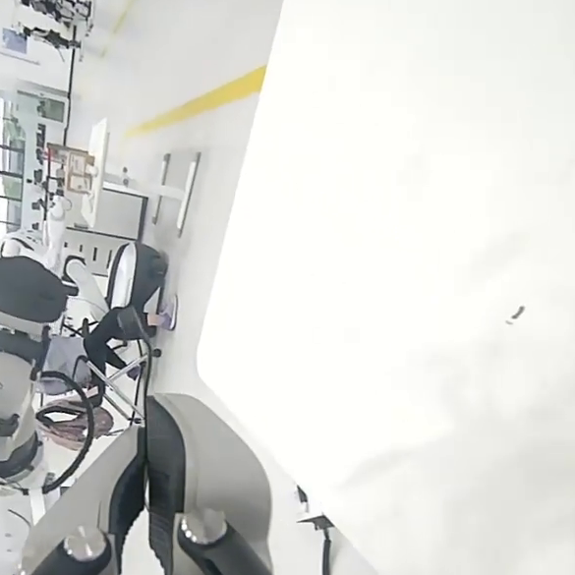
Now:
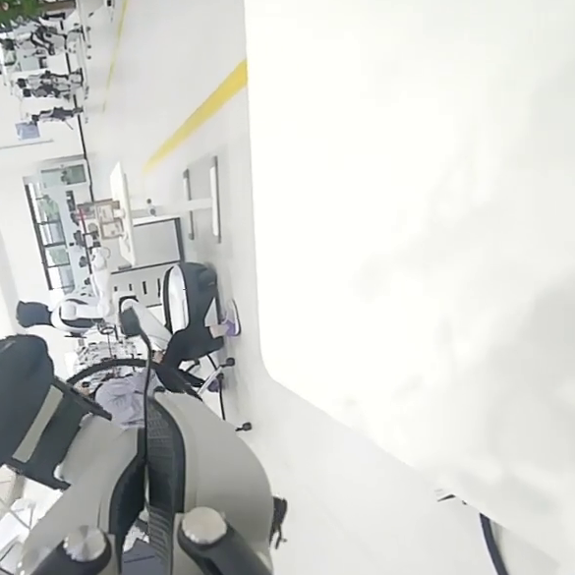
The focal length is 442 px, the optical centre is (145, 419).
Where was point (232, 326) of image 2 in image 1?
[168, 320]
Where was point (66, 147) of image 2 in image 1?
[51, 77]
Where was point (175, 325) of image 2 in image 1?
[114, 301]
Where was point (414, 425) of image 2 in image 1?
[310, 446]
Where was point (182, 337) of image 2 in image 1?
[118, 315]
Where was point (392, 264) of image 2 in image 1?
[333, 309]
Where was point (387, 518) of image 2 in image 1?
hidden
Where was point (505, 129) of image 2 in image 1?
[447, 231]
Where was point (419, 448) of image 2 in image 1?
[308, 466]
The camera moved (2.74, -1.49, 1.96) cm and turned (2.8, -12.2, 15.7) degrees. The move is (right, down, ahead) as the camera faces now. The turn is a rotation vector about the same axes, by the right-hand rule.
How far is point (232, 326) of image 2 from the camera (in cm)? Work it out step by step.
In image 1: (168, 320)
Lens distortion: small
Without the rotation = (168, 320) rotated by (-2.8, 12.2, -15.7) degrees = (237, 324)
Disparity in x = 237 - 232 = 5 px, too small to triangulate
Depth ≈ 271.2 cm
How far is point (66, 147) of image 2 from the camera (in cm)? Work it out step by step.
In image 1: (51, 77)
Lens distortion: small
Without the rotation = (51, 77) rotated by (-2.8, 12.2, -15.7) degrees = (68, 146)
Disparity in x = 68 - 66 = 2 px, too small to triangulate
Depth ≈ 660.8 cm
